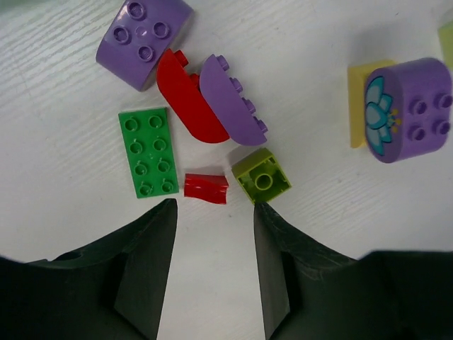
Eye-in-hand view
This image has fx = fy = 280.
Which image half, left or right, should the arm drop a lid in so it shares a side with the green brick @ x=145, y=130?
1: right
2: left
2
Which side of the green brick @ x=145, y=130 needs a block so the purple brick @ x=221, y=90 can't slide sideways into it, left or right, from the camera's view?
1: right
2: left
1
